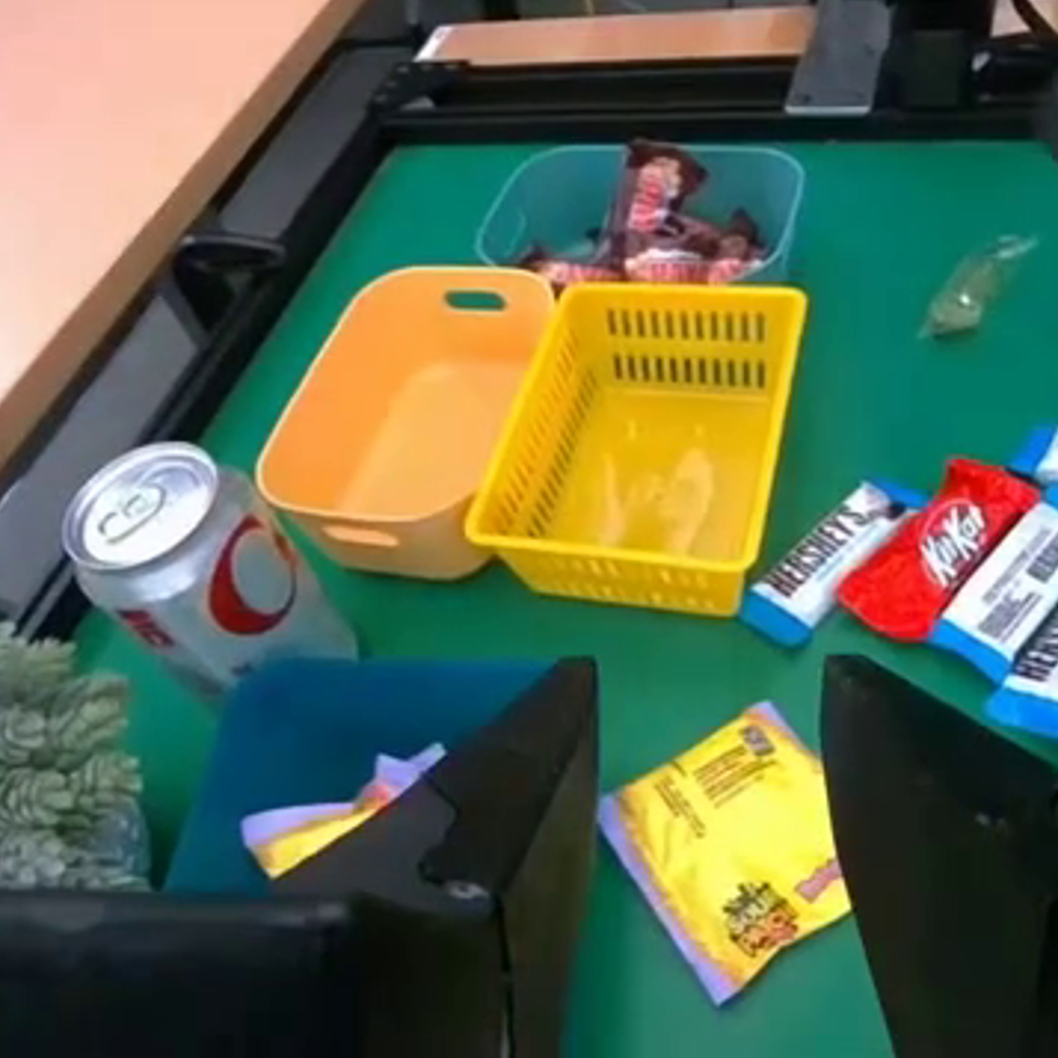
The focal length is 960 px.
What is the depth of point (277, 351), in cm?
55.7
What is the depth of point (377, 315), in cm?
47.8
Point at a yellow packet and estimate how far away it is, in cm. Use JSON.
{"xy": [718, 837], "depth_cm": 33.0}
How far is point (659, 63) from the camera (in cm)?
64.7
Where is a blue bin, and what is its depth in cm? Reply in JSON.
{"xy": [549, 211], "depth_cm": 53.3}
